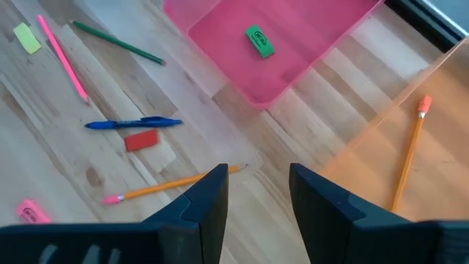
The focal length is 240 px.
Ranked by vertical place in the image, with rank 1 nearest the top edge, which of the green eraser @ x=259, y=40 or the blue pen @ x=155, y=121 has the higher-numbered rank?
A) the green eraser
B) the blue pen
B
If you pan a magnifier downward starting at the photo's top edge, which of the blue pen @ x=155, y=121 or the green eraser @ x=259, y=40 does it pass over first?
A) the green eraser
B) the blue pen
A
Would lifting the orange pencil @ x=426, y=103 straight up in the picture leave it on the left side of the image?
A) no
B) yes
A
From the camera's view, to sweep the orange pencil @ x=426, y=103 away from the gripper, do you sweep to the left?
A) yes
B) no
B
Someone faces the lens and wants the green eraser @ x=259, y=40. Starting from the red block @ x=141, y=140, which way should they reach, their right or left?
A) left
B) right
A
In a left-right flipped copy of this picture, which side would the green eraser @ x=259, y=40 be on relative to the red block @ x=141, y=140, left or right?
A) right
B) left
B
